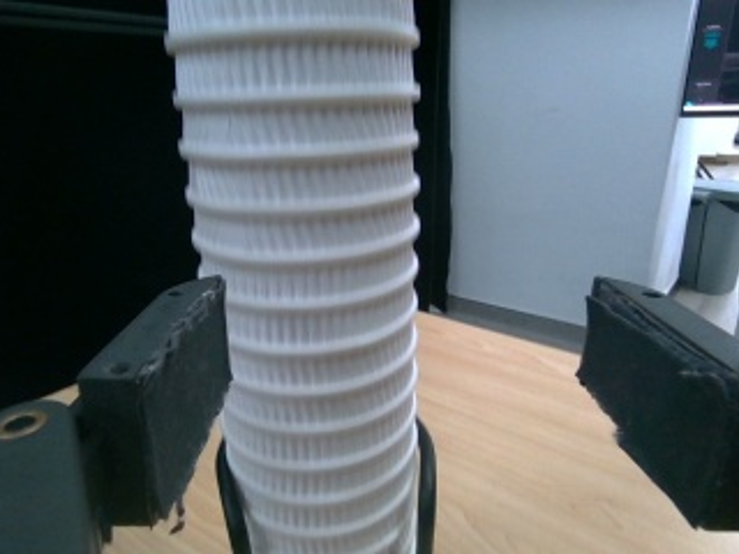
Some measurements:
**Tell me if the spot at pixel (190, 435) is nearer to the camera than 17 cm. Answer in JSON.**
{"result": true}

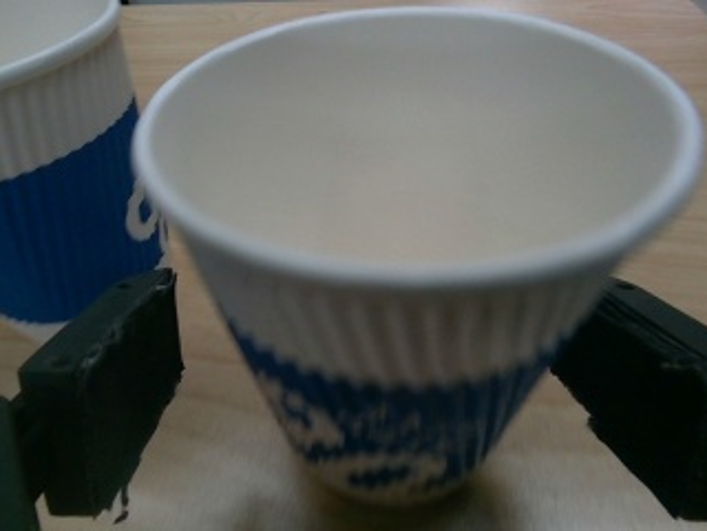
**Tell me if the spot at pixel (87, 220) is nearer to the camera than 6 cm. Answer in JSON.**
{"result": false}

